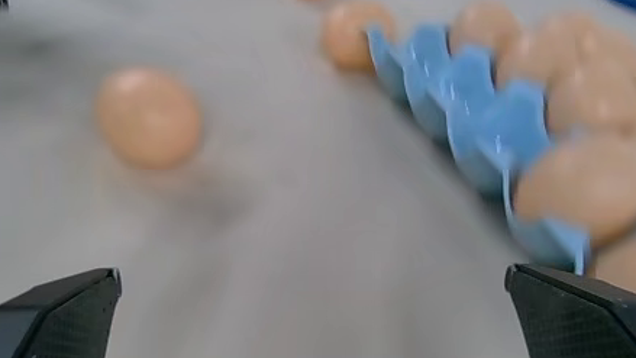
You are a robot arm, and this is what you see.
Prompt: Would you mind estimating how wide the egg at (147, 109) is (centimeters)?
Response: 4 centimeters.

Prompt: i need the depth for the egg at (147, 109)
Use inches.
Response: 9 inches.

